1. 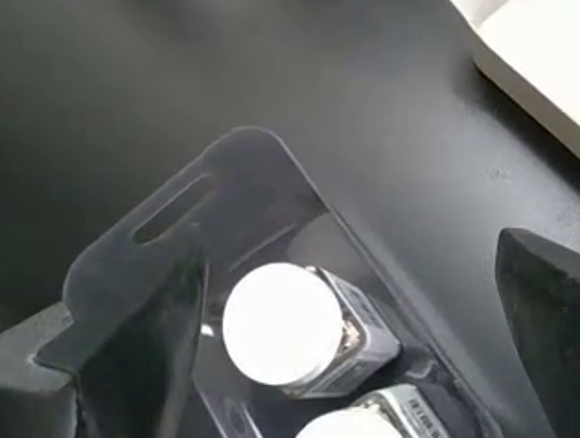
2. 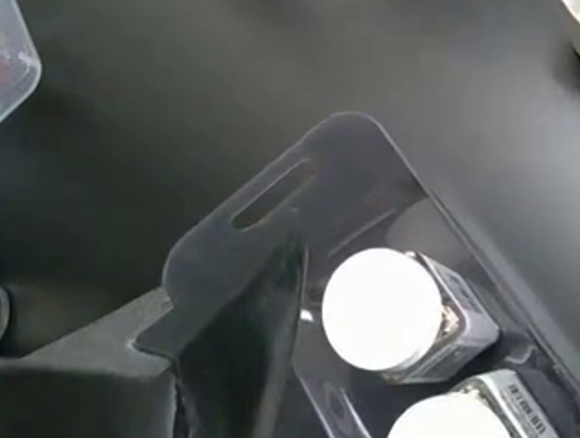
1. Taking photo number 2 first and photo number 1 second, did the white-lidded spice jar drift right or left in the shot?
left
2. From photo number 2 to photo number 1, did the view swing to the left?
no
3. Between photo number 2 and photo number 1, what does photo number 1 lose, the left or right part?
left
